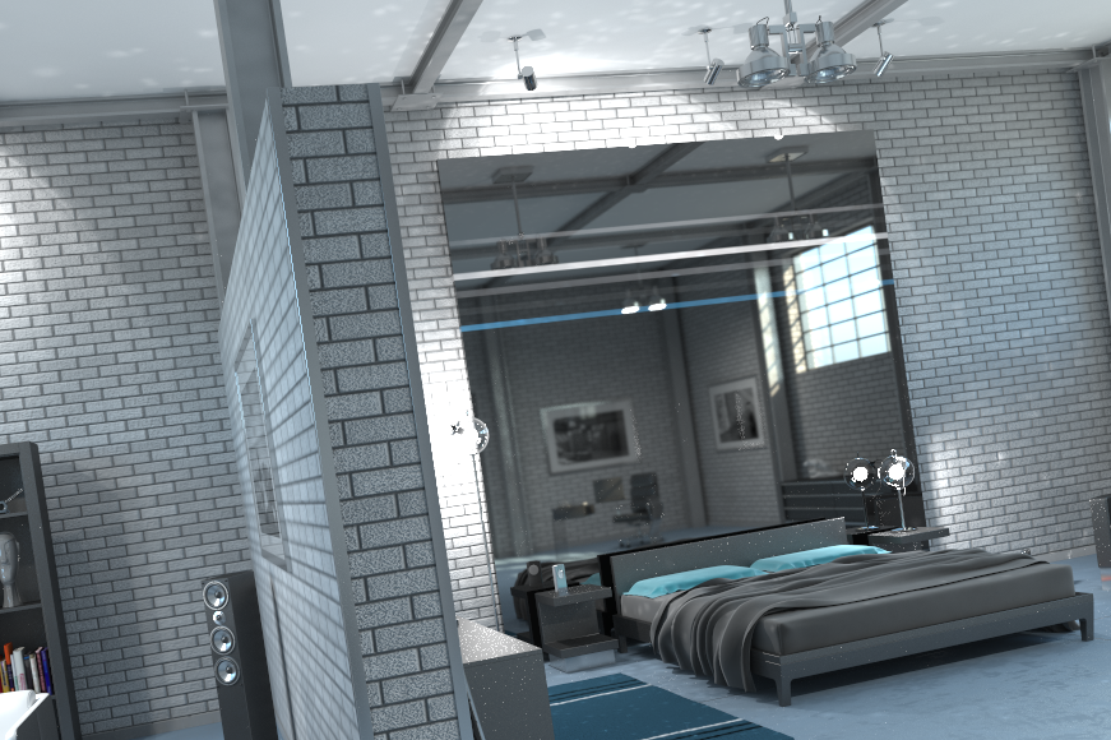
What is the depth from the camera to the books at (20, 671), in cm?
662.4
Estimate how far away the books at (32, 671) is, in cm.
664.5
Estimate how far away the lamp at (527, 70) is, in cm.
703.8
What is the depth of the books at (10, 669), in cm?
661.3
